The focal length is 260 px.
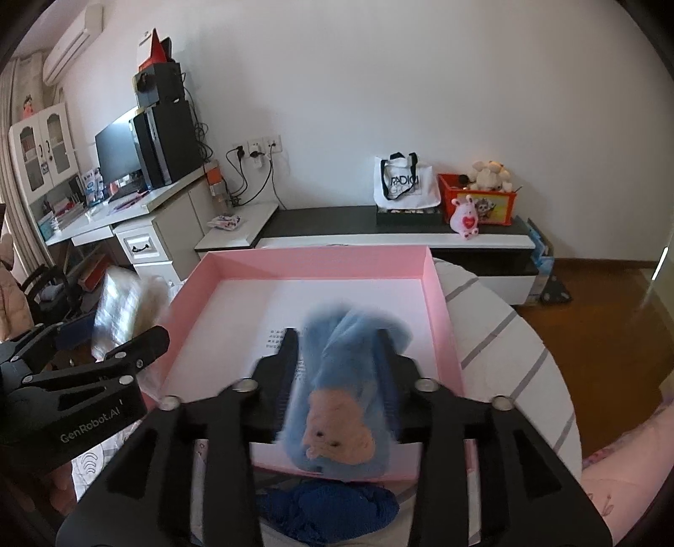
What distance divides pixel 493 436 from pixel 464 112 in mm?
1240

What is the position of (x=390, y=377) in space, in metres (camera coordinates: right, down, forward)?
(0.019, 0.037, 0.084)

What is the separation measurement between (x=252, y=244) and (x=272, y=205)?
33.2 centimetres

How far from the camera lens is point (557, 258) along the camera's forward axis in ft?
3.99

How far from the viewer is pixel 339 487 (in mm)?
107

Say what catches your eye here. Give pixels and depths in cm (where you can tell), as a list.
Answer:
- dark blue cloth (333, 509)
- pink box (316, 253): 29.7 cm

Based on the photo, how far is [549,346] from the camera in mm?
845

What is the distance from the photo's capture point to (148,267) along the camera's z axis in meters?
0.92

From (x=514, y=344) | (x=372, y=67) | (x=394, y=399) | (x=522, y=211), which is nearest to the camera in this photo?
(x=394, y=399)

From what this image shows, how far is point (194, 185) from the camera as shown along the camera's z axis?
3.340 feet

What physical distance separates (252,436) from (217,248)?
103.9 cm

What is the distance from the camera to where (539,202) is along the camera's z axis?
3.443ft

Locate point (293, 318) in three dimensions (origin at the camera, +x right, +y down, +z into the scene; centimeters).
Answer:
(-4.4, 5.0, 27.0)

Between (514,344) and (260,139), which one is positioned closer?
(514,344)

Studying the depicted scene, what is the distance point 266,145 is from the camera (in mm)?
1096

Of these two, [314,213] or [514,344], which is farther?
[314,213]

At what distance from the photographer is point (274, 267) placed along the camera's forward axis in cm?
31.6

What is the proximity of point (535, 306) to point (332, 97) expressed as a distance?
1402 millimetres
